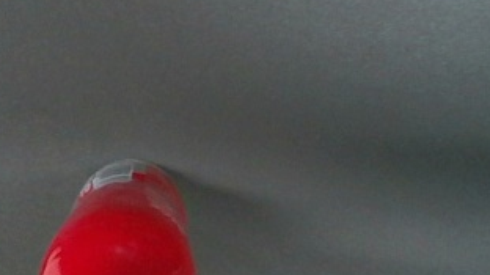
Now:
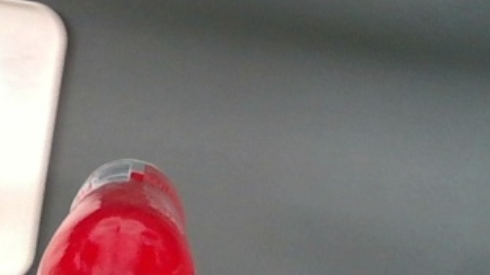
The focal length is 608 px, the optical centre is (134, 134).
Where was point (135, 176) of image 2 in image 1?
moved
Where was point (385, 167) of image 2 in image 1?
out of view
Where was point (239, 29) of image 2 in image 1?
[267, 135]
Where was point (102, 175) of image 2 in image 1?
moved
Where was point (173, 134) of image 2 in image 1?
out of view
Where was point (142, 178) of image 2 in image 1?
moved
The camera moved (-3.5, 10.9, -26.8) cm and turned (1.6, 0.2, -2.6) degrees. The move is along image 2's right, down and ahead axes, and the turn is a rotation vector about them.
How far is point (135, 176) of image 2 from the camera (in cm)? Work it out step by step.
In image 1: it moved, so can't triangulate
Depth by eye ≈ 21.7 cm
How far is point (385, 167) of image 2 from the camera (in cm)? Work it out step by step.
In image 1: out of view, so can't triangulate
Depth by eye ≈ 56.7 cm
